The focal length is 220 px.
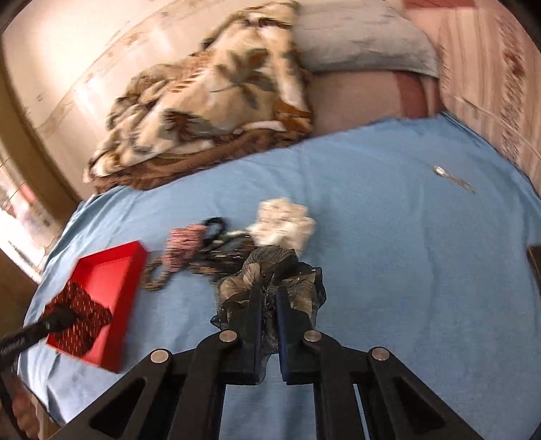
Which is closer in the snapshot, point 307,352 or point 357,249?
point 307,352

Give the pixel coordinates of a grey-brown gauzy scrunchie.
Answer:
[269,274]

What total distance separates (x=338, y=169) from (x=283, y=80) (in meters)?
0.223

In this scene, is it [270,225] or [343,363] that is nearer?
[343,363]

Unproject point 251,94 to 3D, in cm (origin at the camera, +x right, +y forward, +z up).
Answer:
(-4.0, 43.1, 27.9)

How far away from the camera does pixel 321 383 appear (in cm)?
5.1

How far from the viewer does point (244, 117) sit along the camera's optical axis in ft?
1.540

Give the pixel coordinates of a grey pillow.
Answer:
(362, 36)

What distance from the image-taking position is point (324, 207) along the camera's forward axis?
1.044ft

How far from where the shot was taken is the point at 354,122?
19.03 inches

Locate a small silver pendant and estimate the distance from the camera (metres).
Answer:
[449, 177], 0.276 metres

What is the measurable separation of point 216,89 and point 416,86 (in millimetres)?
506

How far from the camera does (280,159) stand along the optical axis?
0.456 metres

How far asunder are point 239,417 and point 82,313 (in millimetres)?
181

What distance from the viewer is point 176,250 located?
0.273 m

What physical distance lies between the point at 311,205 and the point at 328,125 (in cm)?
28.1

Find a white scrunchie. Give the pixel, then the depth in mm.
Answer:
(285, 225), 252 mm

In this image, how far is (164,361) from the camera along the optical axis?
5.5 cm

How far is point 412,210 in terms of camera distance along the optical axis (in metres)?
0.262

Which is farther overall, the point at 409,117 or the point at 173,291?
the point at 409,117

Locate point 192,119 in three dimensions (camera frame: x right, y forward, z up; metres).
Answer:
(-0.175, 0.442, 0.231)
